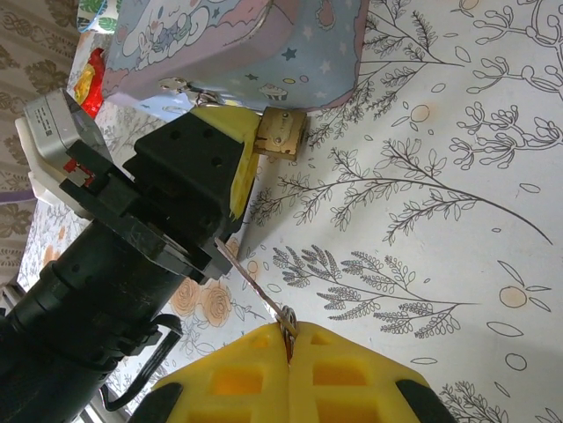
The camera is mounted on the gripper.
- the depth at the spot at pixel (x=113, y=166)?
(A) 14.9 centimeters (B) 55.5 centimeters (C) 28.8 centimeters (D) 107.1 centimeters
- (A) 14.9 centimeters
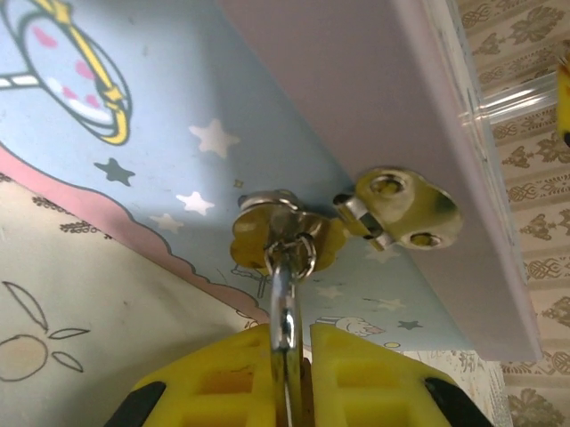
- the depth at the spot at pixel (x=247, y=69)?
(A) 17.6 centimeters (B) 7.2 centimeters (C) 4.6 centimeters (D) 11.2 centimeters
- (C) 4.6 centimeters
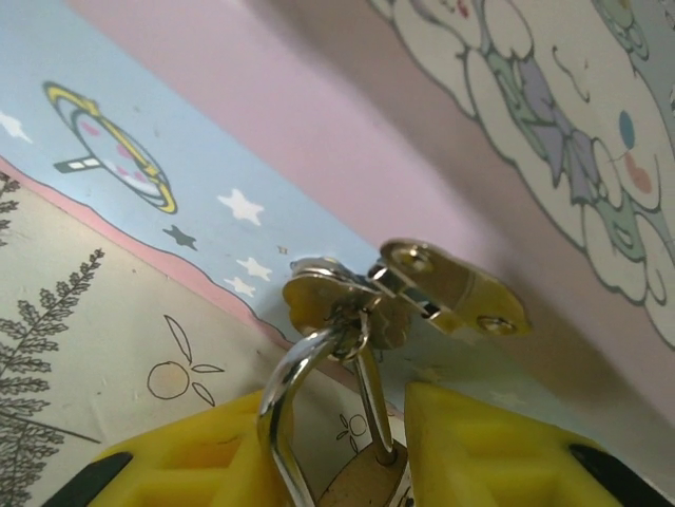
- the depth at the spot at pixel (x=195, y=330)?
(A) 19.9 centimeters (B) 9.3 centimeters
- (B) 9.3 centimeters
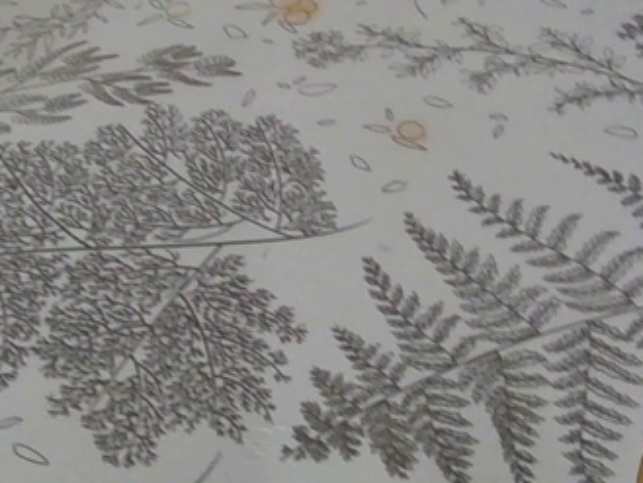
- the depth at the spot at pixel (x=538, y=284)?
(A) 19.4 centimeters (B) 28.1 centimeters (C) 40.8 centimeters
- (A) 19.4 centimeters
